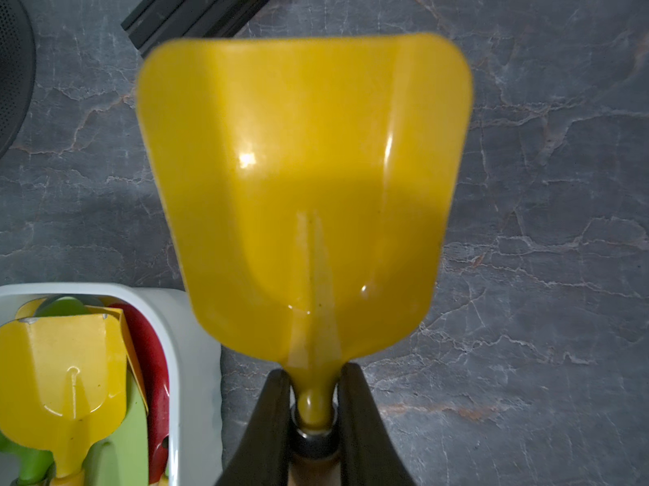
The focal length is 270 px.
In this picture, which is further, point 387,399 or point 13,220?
point 13,220

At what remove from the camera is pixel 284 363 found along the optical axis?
3.31 inches

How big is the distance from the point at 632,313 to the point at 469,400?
0.342ft

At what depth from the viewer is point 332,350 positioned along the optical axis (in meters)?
0.085

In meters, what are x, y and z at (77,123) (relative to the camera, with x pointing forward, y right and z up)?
(0.233, -0.222, 0.100)

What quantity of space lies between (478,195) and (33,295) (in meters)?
0.294

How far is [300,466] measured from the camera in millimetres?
78

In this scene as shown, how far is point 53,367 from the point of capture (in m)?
0.173

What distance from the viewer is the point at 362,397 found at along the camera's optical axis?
8.1 centimetres

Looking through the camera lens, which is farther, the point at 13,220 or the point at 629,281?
the point at 13,220

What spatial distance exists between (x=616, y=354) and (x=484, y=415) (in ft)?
0.267

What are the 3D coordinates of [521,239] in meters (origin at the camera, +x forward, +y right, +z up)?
(0.178, 0.124, 0.002)

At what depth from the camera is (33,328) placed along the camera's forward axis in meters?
0.166

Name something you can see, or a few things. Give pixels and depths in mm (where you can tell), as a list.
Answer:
- yellow shovel (304, 190)
- storage box (200, 378): 161 mm
- desk (562, 252): 174 mm

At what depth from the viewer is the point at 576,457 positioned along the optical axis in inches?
6.65

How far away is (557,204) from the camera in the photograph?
0.576ft

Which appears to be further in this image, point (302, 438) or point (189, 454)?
point (189, 454)

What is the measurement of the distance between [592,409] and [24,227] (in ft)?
1.475
